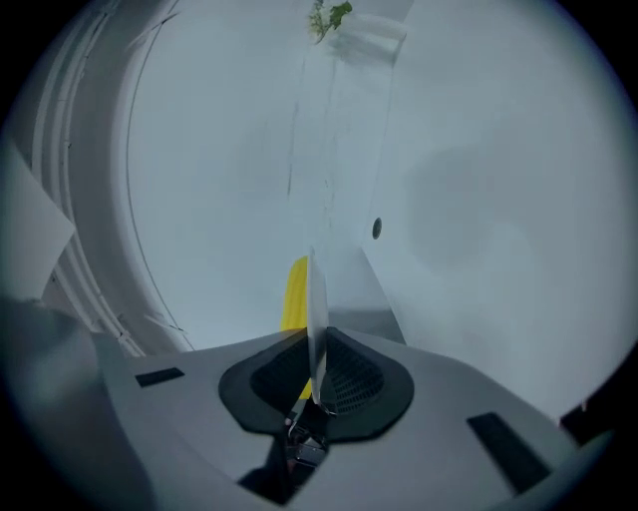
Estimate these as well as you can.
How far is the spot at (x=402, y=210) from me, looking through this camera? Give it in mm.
310 mm
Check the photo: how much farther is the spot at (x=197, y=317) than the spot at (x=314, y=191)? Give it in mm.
425 mm
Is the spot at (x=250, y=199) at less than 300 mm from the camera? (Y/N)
N
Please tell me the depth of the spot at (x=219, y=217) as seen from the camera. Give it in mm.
591 mm
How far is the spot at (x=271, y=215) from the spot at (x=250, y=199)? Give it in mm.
108 mm
